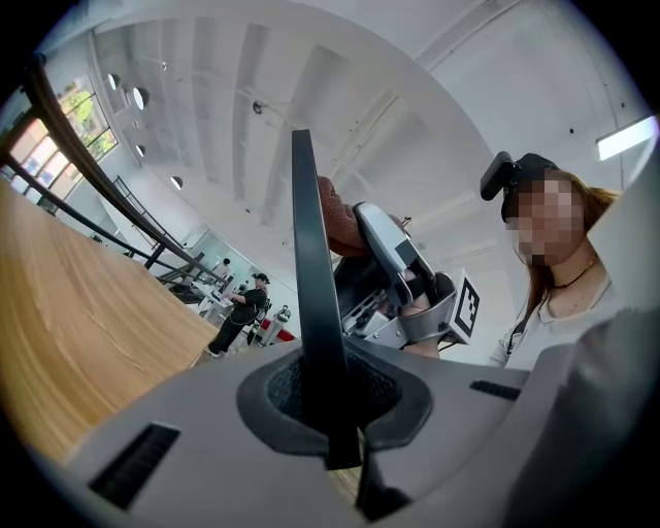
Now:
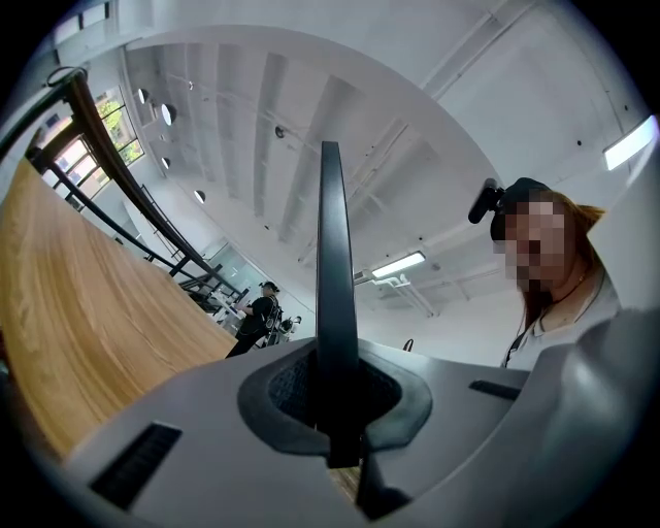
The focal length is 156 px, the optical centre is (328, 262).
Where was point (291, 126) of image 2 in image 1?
[270, 101]
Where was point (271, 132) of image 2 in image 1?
[249, 109]
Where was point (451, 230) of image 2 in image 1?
[438, 209]
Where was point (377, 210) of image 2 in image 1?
[362, 190]
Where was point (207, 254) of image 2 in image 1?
[188, 243]
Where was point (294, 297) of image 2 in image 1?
[281, 282]
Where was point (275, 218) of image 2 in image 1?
[257, 200]
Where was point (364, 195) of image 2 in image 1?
[348, 173]
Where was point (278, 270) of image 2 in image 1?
[263, 255]
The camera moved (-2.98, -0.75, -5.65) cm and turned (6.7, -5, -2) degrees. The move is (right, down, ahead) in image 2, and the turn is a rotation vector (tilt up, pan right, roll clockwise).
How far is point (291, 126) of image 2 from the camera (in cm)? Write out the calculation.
Same point in image 1: (270, 101)
Lens distortion: too large to triangulate
Estimated depth ≈ 255.8 cm
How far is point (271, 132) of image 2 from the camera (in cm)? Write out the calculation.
Same point in image 1: (249, 109)
Lens distortion: too large to triangulate
Estimated depth ≈ 296.0 cm
